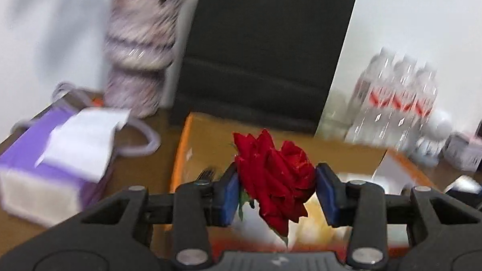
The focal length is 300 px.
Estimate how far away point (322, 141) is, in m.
0.452
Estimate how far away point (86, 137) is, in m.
0.253
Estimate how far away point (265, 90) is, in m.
0.510
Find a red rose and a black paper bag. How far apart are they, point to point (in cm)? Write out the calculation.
Red rose: at (277, 178), depth ≈ 13.1 cm
Black paper bag: at (270, 28), depth ≈ 48.6 cm
Gap in the image plane ≈ 14.9 cm
Depth gap = 48.6 - 13.1 = 35.5 cm
Distance = sqrt(gap in the image plane^2 + depth gap^2) = sqrt(14.9^2 + 35.5^2) = 38.5 cm
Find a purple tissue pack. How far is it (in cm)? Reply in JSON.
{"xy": [45, 194], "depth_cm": 19.7}
